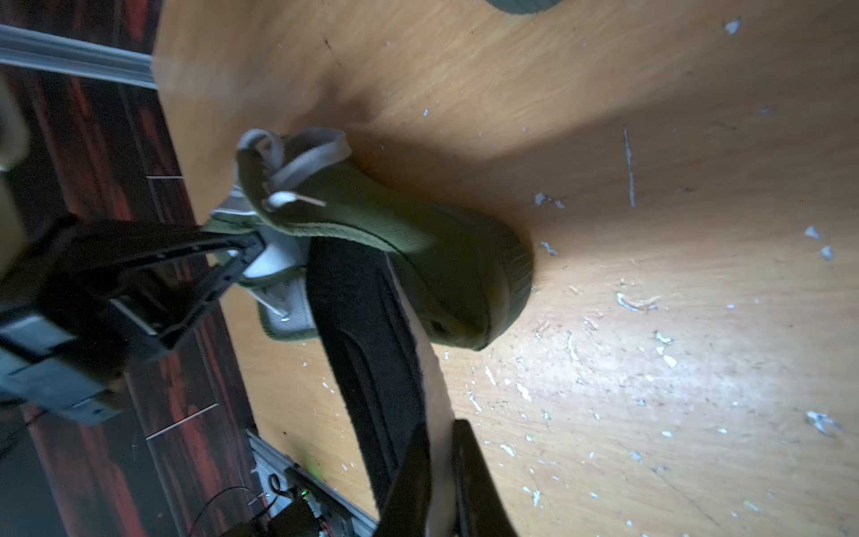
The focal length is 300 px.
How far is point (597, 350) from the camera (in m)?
0.156
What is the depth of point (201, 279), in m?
0.189
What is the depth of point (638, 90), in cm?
12.3
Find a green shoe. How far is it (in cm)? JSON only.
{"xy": [461, 258], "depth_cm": 14.7}
